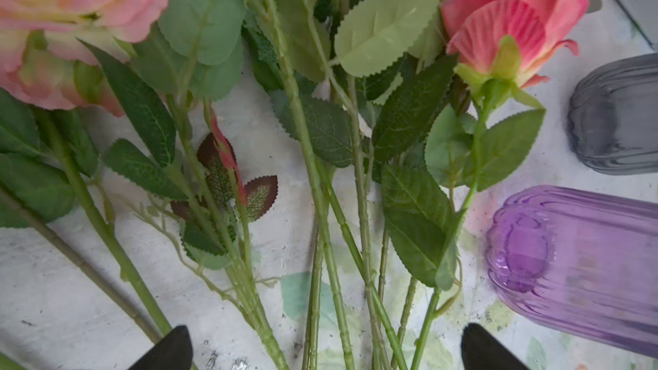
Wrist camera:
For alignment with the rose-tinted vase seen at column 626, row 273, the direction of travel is right.
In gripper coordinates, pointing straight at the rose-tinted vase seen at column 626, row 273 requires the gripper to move down.
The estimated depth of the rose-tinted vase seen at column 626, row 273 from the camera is 171 mm.
